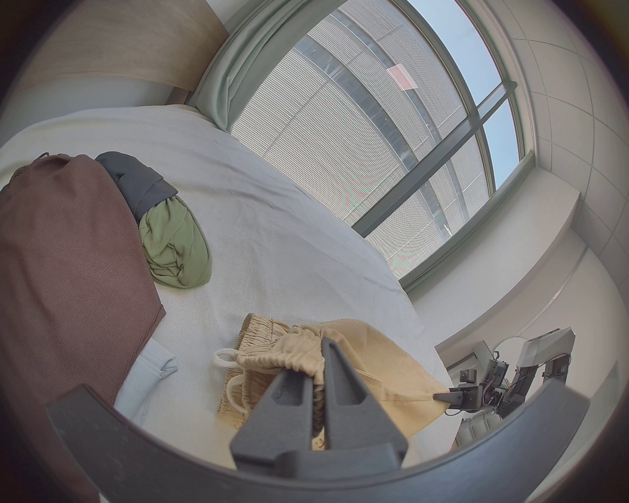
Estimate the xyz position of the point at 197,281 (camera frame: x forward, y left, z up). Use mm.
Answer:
(195, 154, -39)

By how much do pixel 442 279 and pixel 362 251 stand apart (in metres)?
1.404

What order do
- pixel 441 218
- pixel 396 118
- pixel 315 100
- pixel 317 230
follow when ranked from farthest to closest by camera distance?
pixel 441 218 > pixel 396 118 > pixel 315 100 > pixel 317 230

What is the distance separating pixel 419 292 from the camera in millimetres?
1828

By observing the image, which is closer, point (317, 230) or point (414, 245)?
point (317, 230)

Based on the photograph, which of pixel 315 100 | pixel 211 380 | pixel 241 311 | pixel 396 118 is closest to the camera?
pixel 211 380

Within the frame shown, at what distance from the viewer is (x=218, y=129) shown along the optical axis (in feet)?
2.295

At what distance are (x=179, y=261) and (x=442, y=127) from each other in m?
1.901

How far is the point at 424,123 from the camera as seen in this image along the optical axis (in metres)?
1.022

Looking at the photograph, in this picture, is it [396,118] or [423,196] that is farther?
[423,196]

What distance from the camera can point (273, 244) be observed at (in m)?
0.400

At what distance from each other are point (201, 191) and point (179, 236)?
0.620 feet

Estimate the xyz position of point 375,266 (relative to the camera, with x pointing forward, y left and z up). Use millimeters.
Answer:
(1039, -391, -94)

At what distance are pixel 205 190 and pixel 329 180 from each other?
3.464 feet

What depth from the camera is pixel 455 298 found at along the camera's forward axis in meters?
1.492

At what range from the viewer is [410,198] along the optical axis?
1.343 meters

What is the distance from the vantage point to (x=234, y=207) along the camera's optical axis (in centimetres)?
37.9

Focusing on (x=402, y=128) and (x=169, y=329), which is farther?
(x=402, y=128)

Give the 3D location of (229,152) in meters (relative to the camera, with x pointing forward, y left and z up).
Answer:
(0.598, 0.350, 0.414)

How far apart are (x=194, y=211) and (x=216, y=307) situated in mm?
191

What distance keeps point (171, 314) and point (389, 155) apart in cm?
153.1

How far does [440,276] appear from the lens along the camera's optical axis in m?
1.716

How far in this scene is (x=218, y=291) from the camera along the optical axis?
0.221 meters
